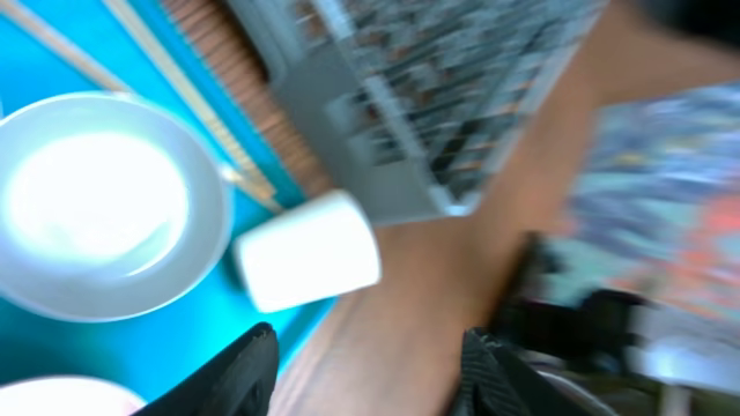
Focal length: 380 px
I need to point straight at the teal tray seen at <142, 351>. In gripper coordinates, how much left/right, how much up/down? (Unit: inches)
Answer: Left: 5.8in / down: 4.6in.
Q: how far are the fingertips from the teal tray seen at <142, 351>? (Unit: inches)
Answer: About 8.5in.
